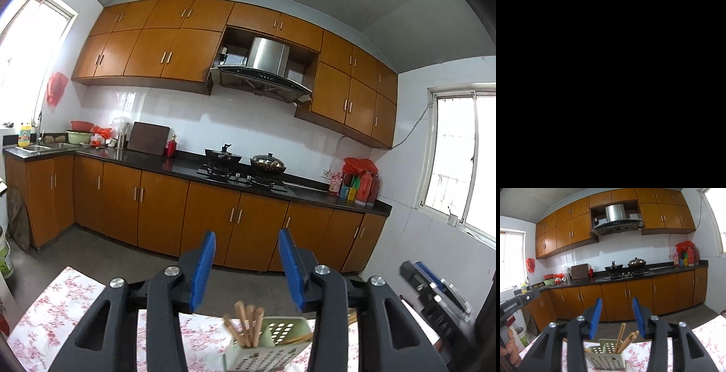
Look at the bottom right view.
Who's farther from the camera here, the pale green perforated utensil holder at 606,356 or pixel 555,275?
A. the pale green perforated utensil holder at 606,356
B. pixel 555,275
B
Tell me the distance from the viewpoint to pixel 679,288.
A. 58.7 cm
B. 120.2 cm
B
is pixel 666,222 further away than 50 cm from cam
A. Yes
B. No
A
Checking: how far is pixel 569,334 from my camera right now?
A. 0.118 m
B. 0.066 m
B
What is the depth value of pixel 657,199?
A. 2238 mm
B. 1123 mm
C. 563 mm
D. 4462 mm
B
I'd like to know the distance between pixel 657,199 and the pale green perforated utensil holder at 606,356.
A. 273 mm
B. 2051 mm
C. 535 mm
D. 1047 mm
B
